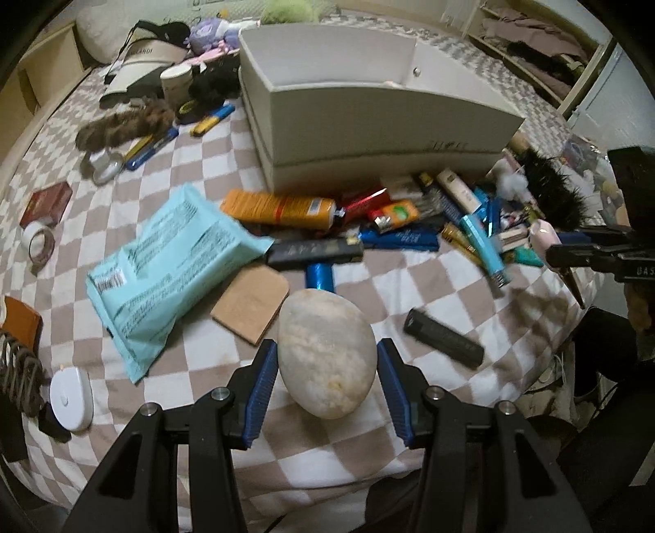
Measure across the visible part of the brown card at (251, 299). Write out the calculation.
Physical span ≈ 5.6 cm
Opposite edges: (232, 332), (271, 268)
Span in the image = √((271 - 232)² + (332 - 268)²) = 75 px
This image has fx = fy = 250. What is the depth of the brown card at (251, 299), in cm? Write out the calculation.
Depth = focal length × physical span / span in the image = 250 × 5.6 / 75 = 18.7 cm
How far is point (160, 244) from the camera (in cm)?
16.3
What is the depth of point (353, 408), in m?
0.104
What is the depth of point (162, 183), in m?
0.221
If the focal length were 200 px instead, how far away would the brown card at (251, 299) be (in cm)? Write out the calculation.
Depth = focal length × physical span / span in the image = 200 × 5.6 / 75 = 14.9 cm
